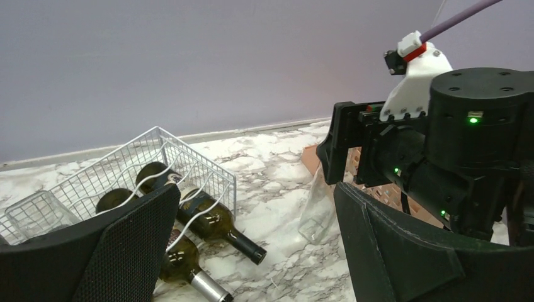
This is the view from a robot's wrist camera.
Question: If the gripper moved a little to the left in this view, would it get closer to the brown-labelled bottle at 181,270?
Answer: yes

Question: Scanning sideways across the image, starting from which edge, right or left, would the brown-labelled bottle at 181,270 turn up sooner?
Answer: left

